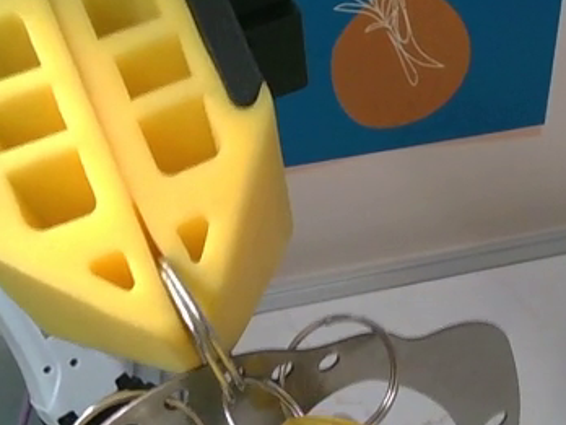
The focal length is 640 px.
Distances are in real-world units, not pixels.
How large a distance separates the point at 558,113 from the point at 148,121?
793 mm

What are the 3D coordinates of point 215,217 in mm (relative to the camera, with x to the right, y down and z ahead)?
(-9, 1, 92)

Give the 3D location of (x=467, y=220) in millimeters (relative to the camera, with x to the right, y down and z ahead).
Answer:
(254, 11, 863)

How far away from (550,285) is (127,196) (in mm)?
736

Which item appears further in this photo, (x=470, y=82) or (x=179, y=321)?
(x=470, y=82)

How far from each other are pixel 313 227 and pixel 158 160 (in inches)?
28.58

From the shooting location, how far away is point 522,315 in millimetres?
702

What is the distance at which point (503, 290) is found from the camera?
2.425 ft

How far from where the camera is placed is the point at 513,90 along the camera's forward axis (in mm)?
762

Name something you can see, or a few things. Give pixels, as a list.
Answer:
- ring [187, 302]

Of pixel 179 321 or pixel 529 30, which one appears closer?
pixel 179 321

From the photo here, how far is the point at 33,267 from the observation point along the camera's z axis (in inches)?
3.47

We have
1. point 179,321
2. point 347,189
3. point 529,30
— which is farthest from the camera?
point 347,189

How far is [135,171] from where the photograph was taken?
9.4cm

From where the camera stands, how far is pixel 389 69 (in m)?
0.72

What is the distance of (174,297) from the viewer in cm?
8.7

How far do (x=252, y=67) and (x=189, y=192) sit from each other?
0.072 ft

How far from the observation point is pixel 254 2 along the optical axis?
0.15 metres
